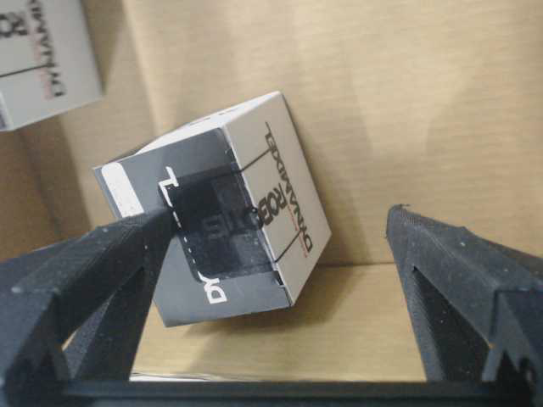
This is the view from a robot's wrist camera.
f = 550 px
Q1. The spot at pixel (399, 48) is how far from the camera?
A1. approx. 16.7 cm

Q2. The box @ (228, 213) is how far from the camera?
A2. approx. 14.6 cm

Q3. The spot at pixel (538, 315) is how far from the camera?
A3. approx. 8.5 cm

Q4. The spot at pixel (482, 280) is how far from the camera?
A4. approx. 10.0 cm

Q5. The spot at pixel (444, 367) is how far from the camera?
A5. approx. 11.9 cm

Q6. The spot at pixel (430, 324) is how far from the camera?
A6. approx. 13.0 cm

